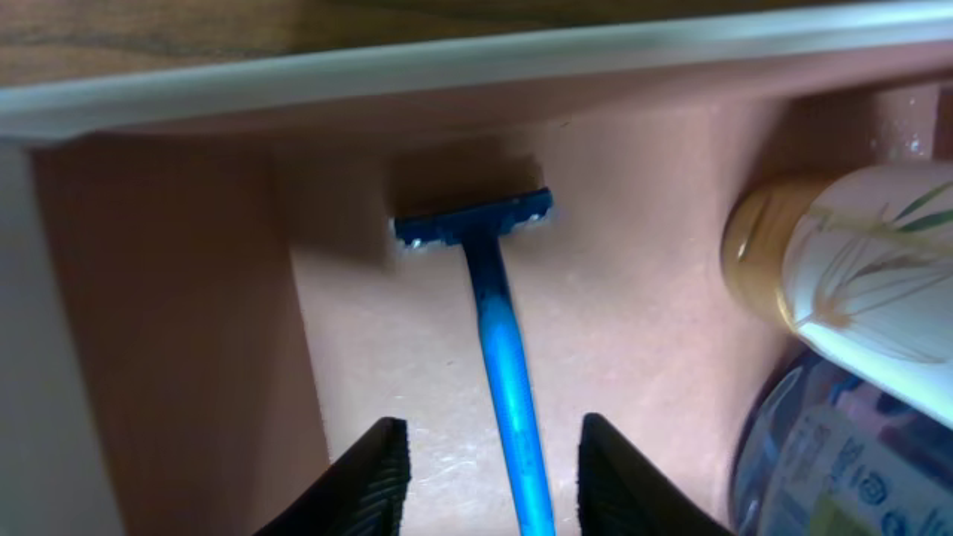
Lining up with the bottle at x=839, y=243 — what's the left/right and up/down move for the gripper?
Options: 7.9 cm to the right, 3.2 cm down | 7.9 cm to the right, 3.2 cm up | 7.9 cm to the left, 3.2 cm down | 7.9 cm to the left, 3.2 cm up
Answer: 7.9 cm to the right, 3.2 cm up
